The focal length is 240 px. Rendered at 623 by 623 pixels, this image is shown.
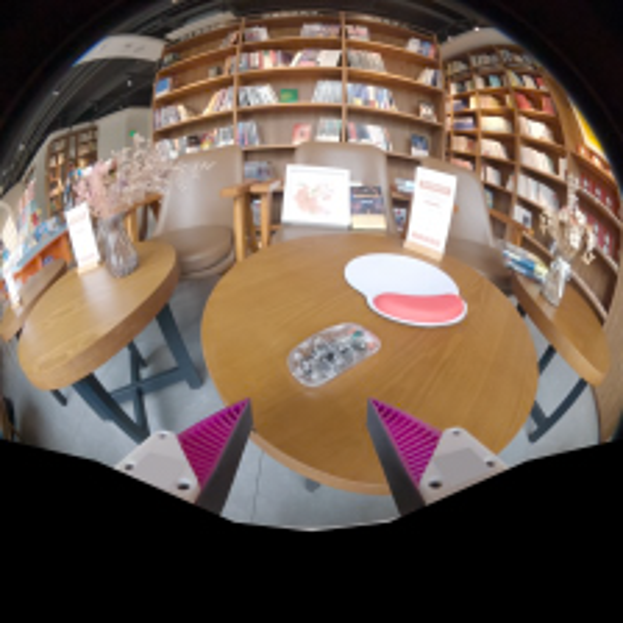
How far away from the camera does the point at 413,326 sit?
34.2cm

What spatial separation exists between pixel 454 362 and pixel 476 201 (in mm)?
1243

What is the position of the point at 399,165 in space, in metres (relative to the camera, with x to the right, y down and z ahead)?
(0.834, -1.387, 1.917)

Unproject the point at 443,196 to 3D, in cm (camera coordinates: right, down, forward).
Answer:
(31.2, -27.1, 46.7)

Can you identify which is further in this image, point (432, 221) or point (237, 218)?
point (237, 218)

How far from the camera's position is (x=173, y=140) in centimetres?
153.3

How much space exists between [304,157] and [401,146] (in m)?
1.424

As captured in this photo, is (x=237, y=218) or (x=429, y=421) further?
(x=237, y=218)

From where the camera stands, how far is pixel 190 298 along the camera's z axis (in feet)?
4.440

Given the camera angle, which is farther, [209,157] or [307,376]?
[209,157]

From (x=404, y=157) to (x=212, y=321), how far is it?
215.2cm

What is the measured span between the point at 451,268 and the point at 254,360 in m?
0.499

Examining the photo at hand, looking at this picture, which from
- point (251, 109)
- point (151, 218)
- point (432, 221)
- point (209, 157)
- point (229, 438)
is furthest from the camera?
point (251, 109)

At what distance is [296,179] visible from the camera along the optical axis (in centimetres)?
99.4

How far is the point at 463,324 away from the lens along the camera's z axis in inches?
13.69

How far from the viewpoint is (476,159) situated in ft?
7.040

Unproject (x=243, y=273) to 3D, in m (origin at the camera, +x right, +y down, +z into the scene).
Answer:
(-0.132, -0.071, 0.455)

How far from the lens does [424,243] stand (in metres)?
0.563

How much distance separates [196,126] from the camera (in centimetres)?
161.4

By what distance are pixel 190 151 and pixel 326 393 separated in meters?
2.366

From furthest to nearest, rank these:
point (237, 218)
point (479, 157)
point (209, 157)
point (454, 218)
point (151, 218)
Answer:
1. point (479, 157)
2. point (151, 218)
3. point (454, 218)
4. point (209, 157)
5. point (237, 218)

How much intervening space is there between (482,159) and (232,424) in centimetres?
365.1

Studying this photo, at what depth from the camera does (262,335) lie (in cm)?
32.1
